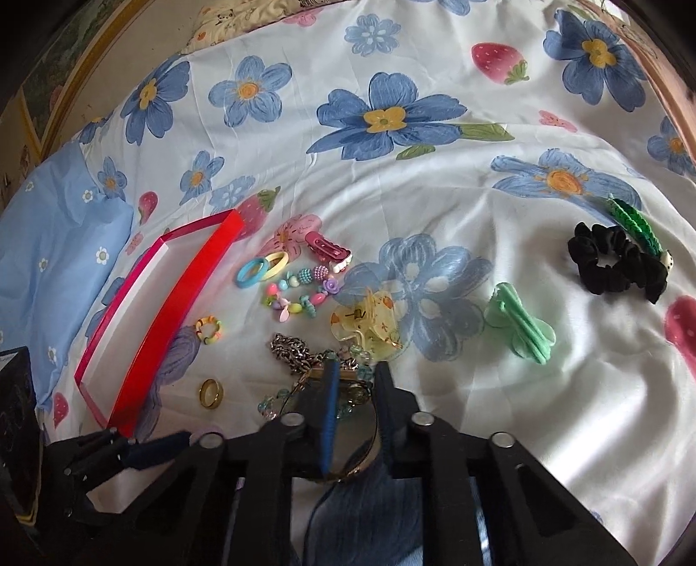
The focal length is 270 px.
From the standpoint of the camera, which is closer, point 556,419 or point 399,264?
point 556,419

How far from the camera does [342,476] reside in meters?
0.10

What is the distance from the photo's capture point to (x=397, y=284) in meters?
0.18

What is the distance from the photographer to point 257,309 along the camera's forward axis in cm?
21.7

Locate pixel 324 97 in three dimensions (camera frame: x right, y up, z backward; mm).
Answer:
(-54, 387, -408)

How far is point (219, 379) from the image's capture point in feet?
0.57

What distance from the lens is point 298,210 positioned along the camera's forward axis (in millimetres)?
303

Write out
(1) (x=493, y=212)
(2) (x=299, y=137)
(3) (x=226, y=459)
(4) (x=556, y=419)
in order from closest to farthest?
(3) (x=226, y=459), (4) (x=556, y=419), (1) (x=493, y=212), (2) (x=299, y=137)

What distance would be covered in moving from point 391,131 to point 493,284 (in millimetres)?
343

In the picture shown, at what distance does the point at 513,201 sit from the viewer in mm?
181

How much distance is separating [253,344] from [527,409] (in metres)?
0.18

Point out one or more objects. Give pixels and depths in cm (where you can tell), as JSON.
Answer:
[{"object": "black scrunchie", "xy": [618, 266]}, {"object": "green clip", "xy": [520, 331], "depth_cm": 10.1}, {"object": "watch", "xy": [355, 392], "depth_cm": 12.9}]

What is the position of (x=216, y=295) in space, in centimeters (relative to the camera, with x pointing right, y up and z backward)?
(-13.8, 0.3, -24.6)

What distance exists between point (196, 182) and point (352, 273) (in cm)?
52.0

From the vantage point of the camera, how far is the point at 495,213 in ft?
0.61

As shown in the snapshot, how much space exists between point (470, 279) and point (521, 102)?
1.423 feet

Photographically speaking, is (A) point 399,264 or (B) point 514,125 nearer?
(A) point 399,264

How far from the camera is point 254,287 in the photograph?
23.8 cm
